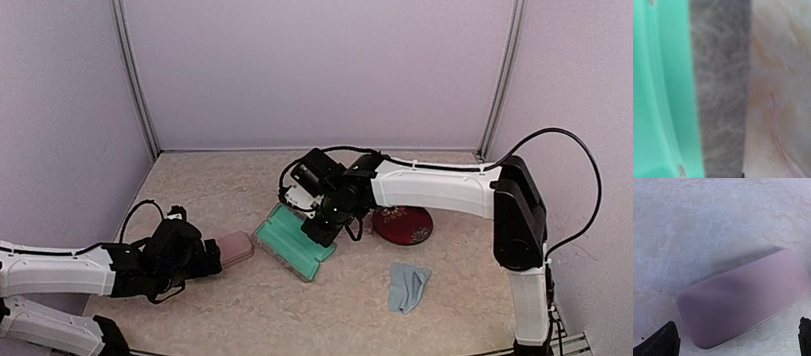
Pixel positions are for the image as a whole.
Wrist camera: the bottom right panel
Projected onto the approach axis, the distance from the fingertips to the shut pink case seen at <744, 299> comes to 2 inches.
